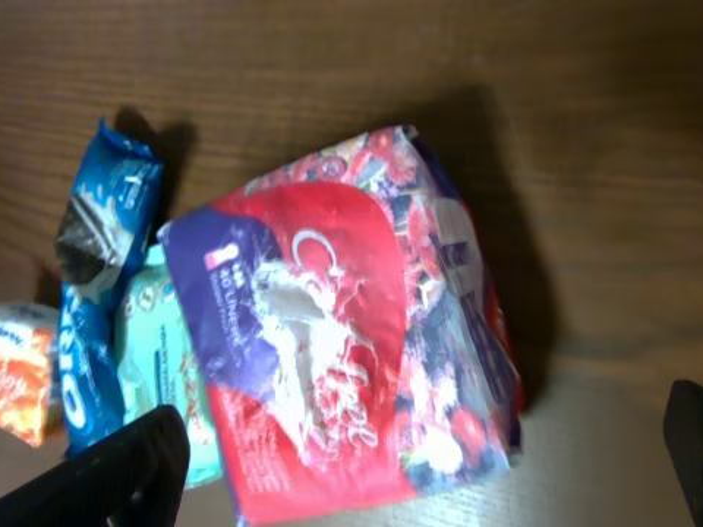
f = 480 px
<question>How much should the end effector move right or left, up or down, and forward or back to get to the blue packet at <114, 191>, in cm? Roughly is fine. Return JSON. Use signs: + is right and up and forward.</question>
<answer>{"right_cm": -14, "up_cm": 1, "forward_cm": 15}</answer>
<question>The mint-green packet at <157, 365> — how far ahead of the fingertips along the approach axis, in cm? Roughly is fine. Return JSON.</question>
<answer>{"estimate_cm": 11}</answer>
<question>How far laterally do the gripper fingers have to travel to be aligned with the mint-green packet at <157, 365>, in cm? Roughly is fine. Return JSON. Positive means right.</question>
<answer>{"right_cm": -12}</answer>
